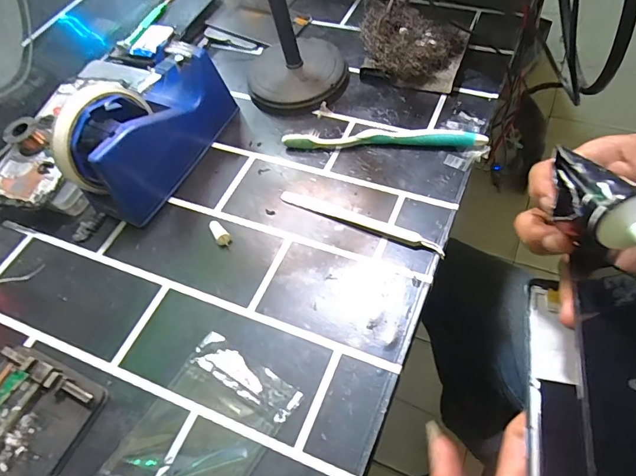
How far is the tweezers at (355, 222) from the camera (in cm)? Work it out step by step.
Edges: (280, 195), (443, 251)
Physical size across the view: about 14.3 cm
Size in pixels = sqrt((443 - 280)^2 + (251 - 195)^2) = 172 px
Focal length: about 420 px
Depth = focal length * physical size / size in pixels = 420 * 14.3 / 172 = 34.9 cm
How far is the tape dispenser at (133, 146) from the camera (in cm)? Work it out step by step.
Edges: (203, 50), (82, 192)
Physical size across the view: about 16.3 cm
Size in pixels = sqrt((203 - 82)^2 + (192 - 50)^2) = 187 px
Depth = focal length * physical size / size in pixels = 420 * 16.3 / 187 = 36.6 cm
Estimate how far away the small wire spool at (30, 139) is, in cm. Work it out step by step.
Edges: (2, 137), (51, 137)
Physical size across the view: about 4.5 cm
Size in pixels = 51 - 2 = 49 px
Depth = focal length * physical size / size in pixels = 420 * 4.5 / 49 = 38.6 cm
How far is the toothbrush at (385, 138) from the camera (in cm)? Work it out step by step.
Edges: (282, 139), (488, 139)
Physical size across the view: about 19.1 cm
Size in pixels = 488 - 282 = 206 px
Depth = focal length * physical size / size in pixels = 420 * 19.1 / 206 = 38.9 cm
